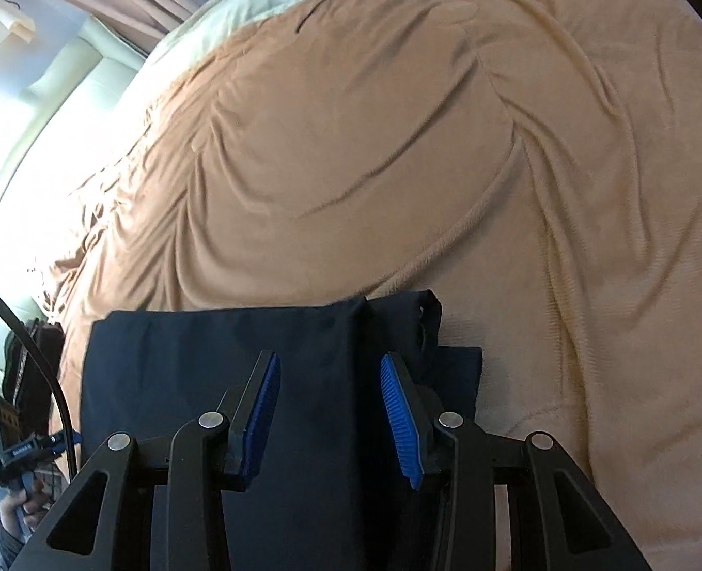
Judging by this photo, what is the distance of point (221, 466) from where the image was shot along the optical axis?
2.49 inches

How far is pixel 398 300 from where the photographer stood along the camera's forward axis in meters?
0.141

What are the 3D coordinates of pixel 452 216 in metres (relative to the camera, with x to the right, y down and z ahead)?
(0.056, -0.038, 0.172)

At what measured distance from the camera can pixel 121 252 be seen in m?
0.412

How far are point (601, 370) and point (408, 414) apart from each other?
0.308 feet

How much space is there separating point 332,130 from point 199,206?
0.559ft

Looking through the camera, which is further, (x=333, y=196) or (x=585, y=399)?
(x=333, y=196)

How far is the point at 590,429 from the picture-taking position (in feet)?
0.327

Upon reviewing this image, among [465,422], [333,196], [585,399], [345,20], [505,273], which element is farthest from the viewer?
[345,20]

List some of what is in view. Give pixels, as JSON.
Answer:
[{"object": "pants", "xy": [229, 353]}, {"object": "dark bag", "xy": [33, 359]}]

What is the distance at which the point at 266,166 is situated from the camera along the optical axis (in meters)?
0.277

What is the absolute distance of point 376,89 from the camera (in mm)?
237

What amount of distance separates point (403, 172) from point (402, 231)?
0.141ft

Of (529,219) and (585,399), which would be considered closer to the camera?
(585,399)

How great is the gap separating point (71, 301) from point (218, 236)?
537mm

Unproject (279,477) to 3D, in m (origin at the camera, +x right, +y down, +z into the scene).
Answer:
(-0.032, 0.090, 0.132)

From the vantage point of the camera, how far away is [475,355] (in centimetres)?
12.8

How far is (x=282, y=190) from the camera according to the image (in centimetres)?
25.4
